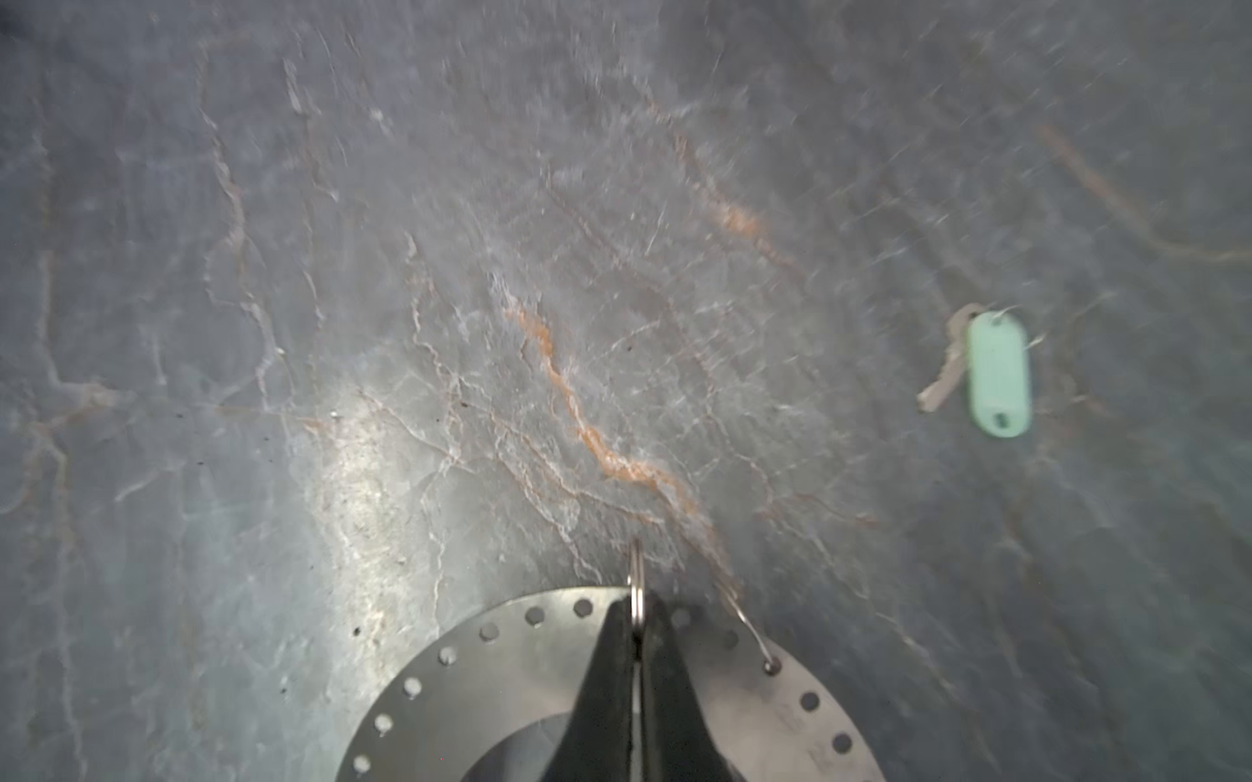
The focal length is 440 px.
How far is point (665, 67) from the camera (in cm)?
22.1
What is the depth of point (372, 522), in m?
0.15
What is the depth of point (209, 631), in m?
0.14
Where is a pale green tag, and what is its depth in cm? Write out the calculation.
Pixel: (998, 351)
Edges: (995, 311), (1002, 437)
Size in pixels = √((1002 - 995)² + (437 - 311)²) = 126 px
Physical size ≈ 5.0 cm
Depth = focal length × physical size / size in pixels = 440 × 5.0 / 126 = 17.5 cm
